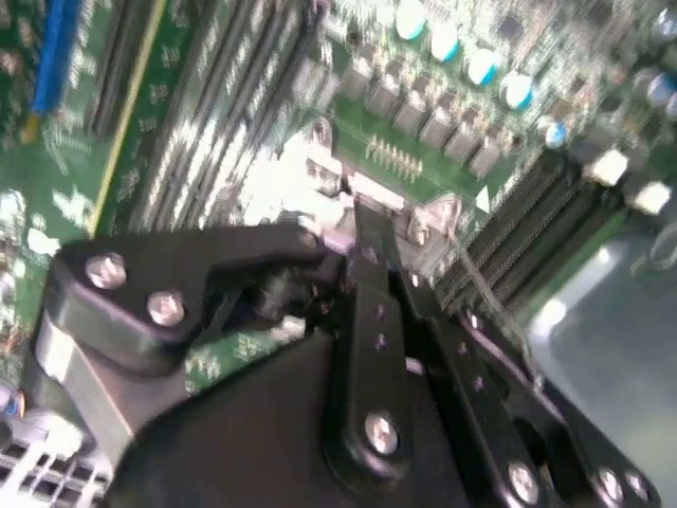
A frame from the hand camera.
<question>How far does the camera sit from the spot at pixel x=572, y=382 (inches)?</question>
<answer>6.2 in or so.</answer>
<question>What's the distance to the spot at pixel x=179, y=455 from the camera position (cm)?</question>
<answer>It's 5.3 cm away.</answer>
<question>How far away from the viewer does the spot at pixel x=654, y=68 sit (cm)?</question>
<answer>Maybe 13.5 cm.</answer>
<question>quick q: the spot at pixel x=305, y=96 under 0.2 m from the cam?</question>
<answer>Yes.</answer>
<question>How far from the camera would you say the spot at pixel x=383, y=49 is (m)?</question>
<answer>Roughly 0.135 m from the viewpoint.</answer>
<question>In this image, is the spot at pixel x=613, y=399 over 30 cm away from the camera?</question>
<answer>No.</answer>
